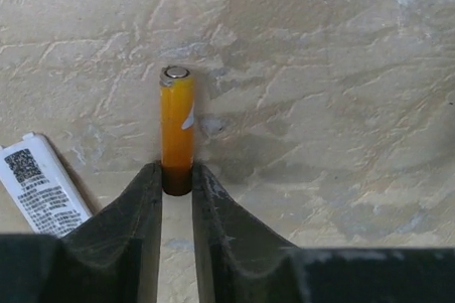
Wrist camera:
Q: Would the hand remain short of the battery at pixel (175, 77) following a 2.2 cm forward move along its axis?
A: No.
Q: Would you say the small labelled white cover at pixel (27, 167) is left or right of the gripper?
A: left
